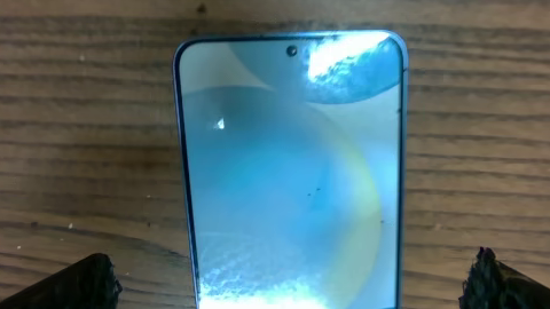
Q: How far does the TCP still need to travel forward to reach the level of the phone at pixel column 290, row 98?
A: Looks like 1.7 inches.
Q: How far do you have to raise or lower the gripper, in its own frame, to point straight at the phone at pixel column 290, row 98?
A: The gripper should go 1.3 inches up.
